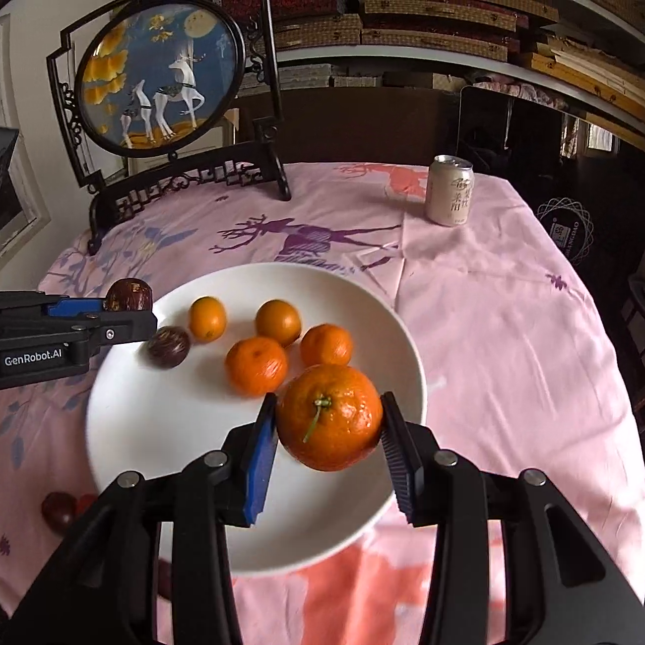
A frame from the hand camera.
Switching this landscape shot to portrait by rotating it 90 degrees to the right, is the dark cherry near (x=168, y=346) below or above the orange near (x=329, y=413)?
above
Suppose the orange near (x=329, y=413) gets packed so it sits right over the dark cherry near (x=168, y=346). In the photo, does the orange near (x=329, y=413) move right or left?
left
Would the white plate near (x=152, y=419) sit on the right once the photo is rotated through 180 degrees?
yes
